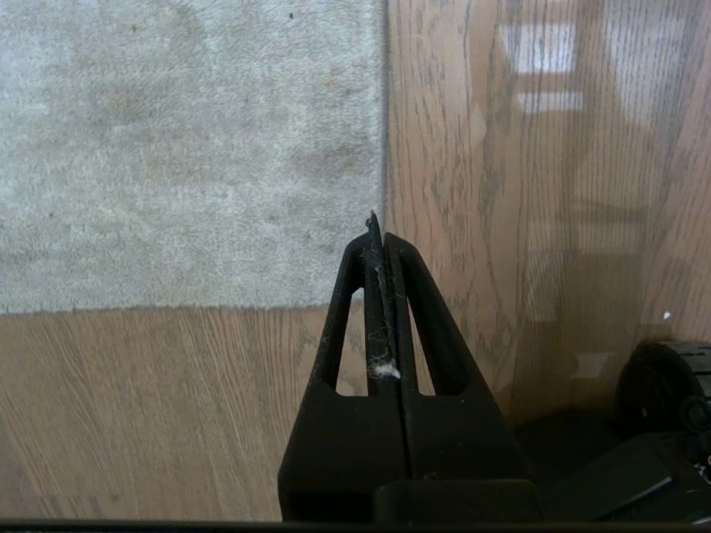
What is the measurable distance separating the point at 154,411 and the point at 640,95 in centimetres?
62.0

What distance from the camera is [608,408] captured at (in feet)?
1.893

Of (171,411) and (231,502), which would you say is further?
(231,502)

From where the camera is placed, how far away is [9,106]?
0.436 meters

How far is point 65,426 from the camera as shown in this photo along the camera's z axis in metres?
0.586

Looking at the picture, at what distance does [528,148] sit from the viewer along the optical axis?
18.33 inches

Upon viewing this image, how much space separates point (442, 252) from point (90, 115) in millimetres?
365

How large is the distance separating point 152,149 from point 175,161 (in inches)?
0.94

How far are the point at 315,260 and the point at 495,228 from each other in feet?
0.607

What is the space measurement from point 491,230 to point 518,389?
0.659 feet

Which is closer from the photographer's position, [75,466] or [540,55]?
[540,55]

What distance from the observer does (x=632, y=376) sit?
526 mm

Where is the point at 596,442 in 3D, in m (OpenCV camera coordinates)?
(0.256, 0.187, 0.514)

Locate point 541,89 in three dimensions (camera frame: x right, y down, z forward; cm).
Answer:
(16.9, -16.2, 44.6)

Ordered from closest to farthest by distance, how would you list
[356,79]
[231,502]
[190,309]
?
[356,79] → [190,309] → [231,502]

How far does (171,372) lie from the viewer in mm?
555

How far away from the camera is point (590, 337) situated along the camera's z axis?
0.542 metres

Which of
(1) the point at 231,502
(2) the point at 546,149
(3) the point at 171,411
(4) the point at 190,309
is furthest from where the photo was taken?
(1) the point at 231,502

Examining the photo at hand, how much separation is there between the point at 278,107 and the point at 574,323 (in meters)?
0.386

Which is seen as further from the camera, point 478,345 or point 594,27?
point 478,345

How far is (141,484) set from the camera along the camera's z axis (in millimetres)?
618

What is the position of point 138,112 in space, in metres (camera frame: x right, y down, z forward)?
(-0.200, -0.142, 0.439)

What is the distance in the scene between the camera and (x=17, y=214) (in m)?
0.475
